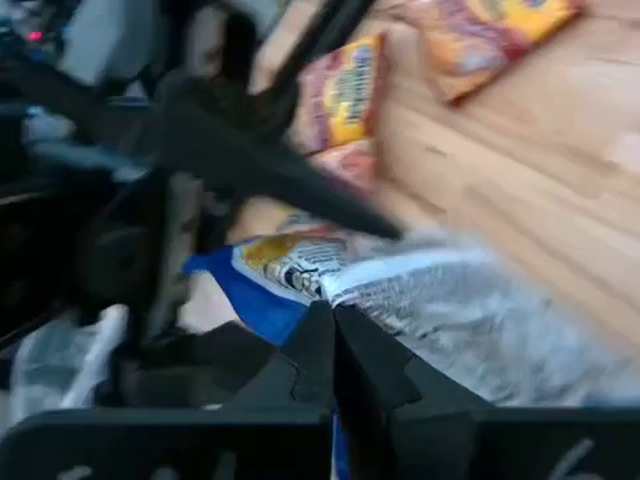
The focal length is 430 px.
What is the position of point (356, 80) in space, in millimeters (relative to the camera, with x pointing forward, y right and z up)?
(435, 36, 159)

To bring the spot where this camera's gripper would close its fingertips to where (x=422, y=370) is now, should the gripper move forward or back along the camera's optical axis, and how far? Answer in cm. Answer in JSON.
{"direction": "back", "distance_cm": 4.0}

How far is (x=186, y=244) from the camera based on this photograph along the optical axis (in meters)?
0.167

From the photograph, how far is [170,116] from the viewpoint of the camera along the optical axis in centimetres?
12.7

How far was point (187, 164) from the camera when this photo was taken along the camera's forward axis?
0.133m

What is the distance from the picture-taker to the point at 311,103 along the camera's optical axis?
458mm

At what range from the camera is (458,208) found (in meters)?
0.352

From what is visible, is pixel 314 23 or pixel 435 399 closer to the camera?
pixel 435 399

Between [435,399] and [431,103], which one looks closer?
[435,399]

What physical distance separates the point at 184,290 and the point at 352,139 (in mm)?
283

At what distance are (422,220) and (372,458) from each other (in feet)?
1.023

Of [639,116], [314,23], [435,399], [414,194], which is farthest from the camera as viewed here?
[314,23]

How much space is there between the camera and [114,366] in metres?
0.159

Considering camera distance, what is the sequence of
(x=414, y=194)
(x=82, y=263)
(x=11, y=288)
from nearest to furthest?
(x=11, y=288) < (x=82, y=263) < (x=414, y=194)

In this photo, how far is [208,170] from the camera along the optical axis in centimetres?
13.3

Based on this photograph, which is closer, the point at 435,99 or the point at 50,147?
the point at 50,147

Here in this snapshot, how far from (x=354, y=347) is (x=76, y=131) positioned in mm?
119

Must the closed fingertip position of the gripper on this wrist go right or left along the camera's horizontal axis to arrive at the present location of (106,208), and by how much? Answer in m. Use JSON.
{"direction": "left", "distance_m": 0.078}

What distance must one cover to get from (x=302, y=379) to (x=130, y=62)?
11.8 centimetres

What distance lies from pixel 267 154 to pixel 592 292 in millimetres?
237

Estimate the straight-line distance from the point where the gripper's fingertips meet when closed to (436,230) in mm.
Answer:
264

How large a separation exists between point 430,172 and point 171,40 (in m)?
0.282

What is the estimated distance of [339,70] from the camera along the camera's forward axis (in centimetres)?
45.1

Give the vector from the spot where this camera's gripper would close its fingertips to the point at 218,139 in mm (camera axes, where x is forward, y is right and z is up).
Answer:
(20, -35, 50)

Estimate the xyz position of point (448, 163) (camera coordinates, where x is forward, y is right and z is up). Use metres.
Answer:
(0.372, 0.107, 0.064)

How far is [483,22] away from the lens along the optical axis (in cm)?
35.6

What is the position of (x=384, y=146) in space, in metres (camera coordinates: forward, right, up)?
(0.425, 0.062, 0.091)
